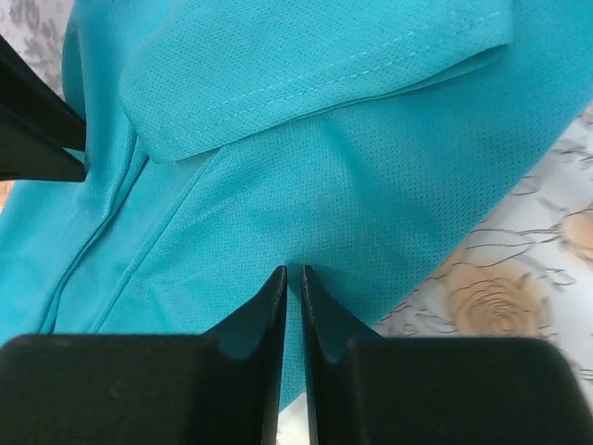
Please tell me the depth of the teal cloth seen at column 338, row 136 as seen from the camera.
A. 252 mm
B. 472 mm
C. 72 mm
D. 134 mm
D.

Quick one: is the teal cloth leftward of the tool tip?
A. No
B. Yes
A.

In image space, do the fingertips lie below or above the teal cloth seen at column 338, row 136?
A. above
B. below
B.

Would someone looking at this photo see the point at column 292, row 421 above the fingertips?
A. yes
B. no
B.

